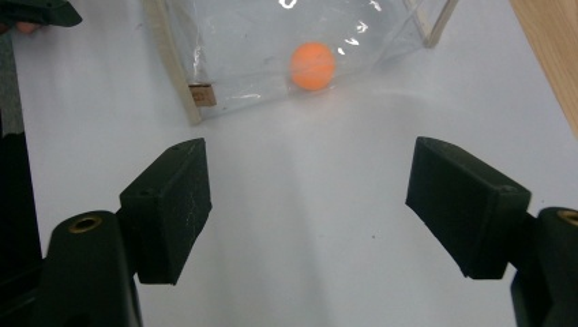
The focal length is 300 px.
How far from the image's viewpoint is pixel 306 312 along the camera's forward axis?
0.254m

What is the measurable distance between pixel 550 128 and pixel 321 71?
0.219 meters

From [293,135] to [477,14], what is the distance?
220mm

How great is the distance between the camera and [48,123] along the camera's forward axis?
287mm

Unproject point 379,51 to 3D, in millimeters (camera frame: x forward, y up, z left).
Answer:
(289, 110, -89)

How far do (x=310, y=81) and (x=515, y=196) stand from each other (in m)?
0.237

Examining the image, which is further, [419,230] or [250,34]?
[250,34]

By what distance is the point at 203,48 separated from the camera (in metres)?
0.297

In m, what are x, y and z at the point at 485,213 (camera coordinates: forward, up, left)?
(0.072, -0.012, -0.048)

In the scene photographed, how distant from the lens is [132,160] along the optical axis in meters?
0.279

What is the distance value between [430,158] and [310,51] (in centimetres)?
22.8

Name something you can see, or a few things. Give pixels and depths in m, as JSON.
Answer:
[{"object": "ball", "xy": [312, 66], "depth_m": 0.289}, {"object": "bag wall", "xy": [225, 41], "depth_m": 0.297}]

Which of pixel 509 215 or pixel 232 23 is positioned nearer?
pixel 509 215

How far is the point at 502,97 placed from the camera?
278 mm

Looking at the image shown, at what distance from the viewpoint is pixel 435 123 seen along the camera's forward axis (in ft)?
0.908

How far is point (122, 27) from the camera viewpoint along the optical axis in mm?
303

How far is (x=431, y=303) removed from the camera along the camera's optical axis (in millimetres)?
251

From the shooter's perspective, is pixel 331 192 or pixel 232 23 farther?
pixel 232 23
